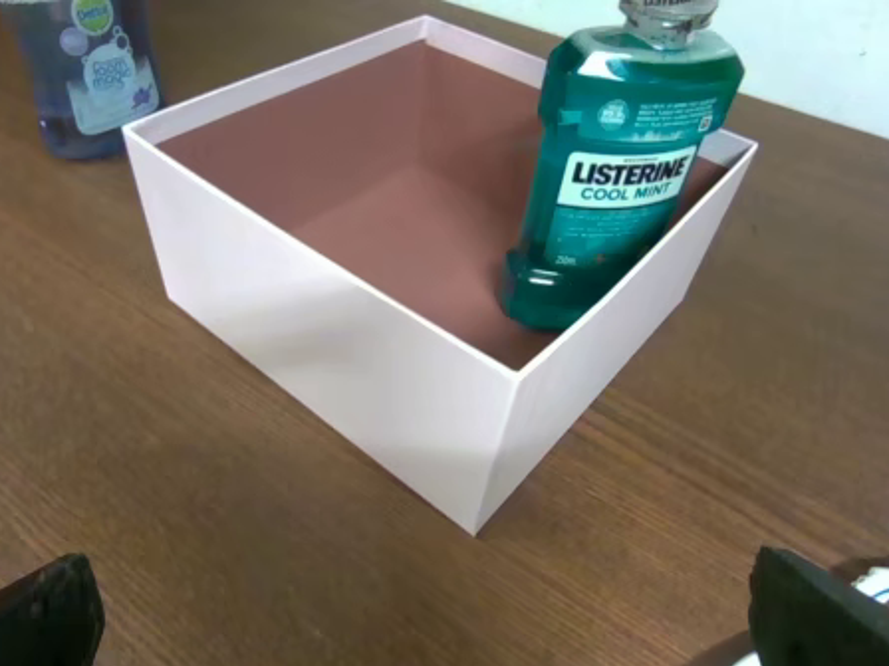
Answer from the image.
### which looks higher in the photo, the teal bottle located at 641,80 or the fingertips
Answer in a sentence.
The teal bottle located at 641,80 is higher in the photo.

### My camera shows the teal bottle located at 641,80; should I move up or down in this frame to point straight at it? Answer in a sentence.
Aiming the end effector at the teal bottle located at 641,80 requires, in the camera image, a move up.

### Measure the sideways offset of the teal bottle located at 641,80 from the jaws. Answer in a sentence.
To line the gripper up with the teal bottle located at 641,80, it needs to move 82 mm to the right.

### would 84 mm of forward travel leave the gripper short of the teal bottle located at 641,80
Yes.

